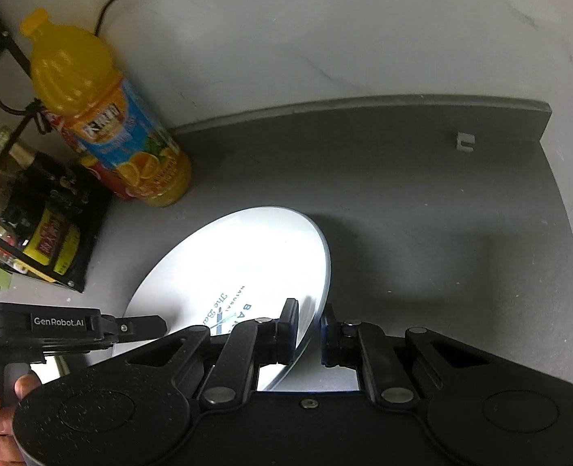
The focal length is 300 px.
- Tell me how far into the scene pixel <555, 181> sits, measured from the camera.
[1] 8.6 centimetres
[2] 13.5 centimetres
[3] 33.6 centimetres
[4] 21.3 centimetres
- [4]
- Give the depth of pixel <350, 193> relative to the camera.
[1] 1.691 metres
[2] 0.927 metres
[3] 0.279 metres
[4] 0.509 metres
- [3]
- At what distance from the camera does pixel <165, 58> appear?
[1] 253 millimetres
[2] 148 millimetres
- [1]
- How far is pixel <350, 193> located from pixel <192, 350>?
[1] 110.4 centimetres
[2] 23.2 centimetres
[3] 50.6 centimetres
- [2]
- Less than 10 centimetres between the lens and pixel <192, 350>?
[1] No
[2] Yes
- [2]
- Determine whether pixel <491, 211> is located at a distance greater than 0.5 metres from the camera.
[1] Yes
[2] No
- [2]
